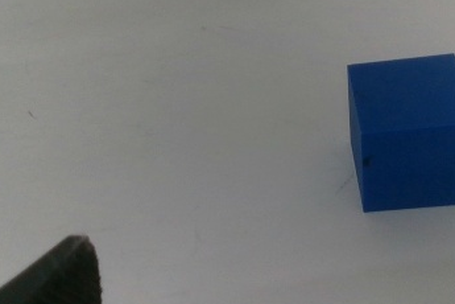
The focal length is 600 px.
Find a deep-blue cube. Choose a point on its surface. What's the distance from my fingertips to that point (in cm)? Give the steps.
Where the fingertips would meet: pixel (282, 276), depth ≈ 11.9 cm
Deep-blue cube: pixel (414, 113), depth ≈ 25.6 cm
Ahead = object depth - fingertip depth = 25.6 - 11.9 = 13.7 cm
Right of the fingertips ≈ 6.4 cm
Down from the fingertips ≈ -3.3 cm
Distance = sqrt(ahead^2 + right^2 + down^2) = sqrt(13.7^2 + 6.4^2 + (-3.3)^2) = 15.5 cm
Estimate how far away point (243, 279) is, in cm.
26.5
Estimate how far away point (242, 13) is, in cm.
44.2
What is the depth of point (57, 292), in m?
0.095
